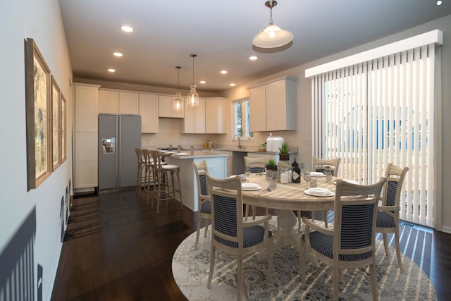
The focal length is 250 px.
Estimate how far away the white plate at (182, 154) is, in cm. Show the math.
Edges: (173, 154), (189, 154)
Real size ≈ 29.2 cm
Apparent size = 189 − 173 = 16 px
Depth = focal length × real size / apparent size = 250 × 29.2 / 16 = 456.2 cm
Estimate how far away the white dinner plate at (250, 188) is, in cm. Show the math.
Edges: (241, 187), (261, 188)
Real size ≈ 17.9 cm
Apparent size = √((261 − 241)² + (188 − 187)²) = 20 px
Depth = focal length × real size / apparent size = 250 × 17.9 / 20 = 223.8 cm
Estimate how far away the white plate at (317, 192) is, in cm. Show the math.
Edges: (304, 191), (334, 193)
Real size ≈ 25.8 cm
Apparent size = √((334 − 304)² + (193 − 191)²) = 30 px
Depth = focal length × real size / apparent size = 250 × 25.8 / 30 = 215.0 cm
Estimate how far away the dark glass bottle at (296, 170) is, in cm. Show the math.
Edges: (295, 158), (295, 183)
Real size ≈ 26.7 cm
Apparent size = 183 − 158 = 25 px
Depth = focal length × real size / apparent size = 250 × 26.7 / 25 = 267.0 cm
